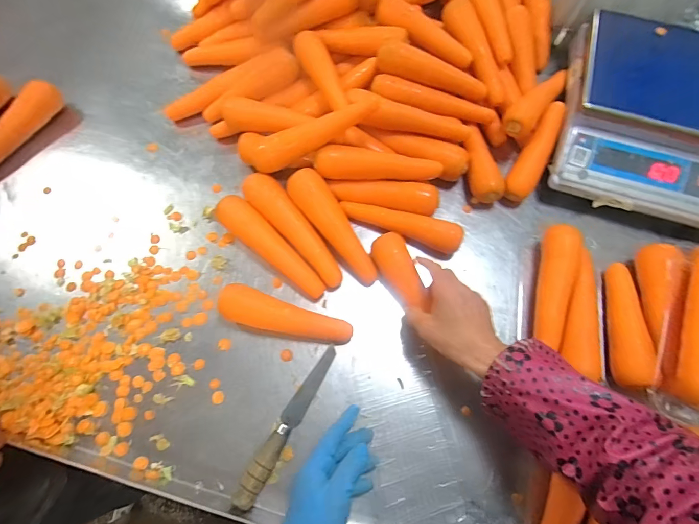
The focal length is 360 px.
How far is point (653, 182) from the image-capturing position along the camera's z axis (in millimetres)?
545

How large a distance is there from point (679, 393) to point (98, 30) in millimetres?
1497

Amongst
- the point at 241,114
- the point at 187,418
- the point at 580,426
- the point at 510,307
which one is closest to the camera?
the point at 580,426

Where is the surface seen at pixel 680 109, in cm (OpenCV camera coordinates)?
(49.2, -22.8, 54.2)

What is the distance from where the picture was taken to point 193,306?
50.8cm

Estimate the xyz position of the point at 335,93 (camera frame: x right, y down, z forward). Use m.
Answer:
(-0.020, -0.252, 0.544)

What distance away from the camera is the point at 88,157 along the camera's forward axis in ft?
1.959

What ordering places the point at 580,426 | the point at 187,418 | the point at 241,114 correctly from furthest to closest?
1. the point at 241,114
2. the point at 187,418
3. the point at 580,426

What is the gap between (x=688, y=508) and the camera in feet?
0.889

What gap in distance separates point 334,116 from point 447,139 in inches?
7.62

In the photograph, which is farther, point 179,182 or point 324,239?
point 179,182

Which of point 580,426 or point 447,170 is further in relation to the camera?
point 447,170

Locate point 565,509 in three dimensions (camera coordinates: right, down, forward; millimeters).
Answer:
(237, 272, 399)

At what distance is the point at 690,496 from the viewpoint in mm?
273

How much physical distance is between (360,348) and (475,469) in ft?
0.652

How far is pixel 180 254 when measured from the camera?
1.748 feet

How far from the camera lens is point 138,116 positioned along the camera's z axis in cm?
63.3

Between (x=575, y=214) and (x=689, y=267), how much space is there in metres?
0.158

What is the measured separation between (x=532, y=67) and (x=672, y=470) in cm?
61.2

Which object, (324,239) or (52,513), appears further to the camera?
(52,513)

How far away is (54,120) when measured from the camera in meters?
0.611

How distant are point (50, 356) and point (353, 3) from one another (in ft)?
2.296

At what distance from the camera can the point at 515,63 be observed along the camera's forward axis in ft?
2.103
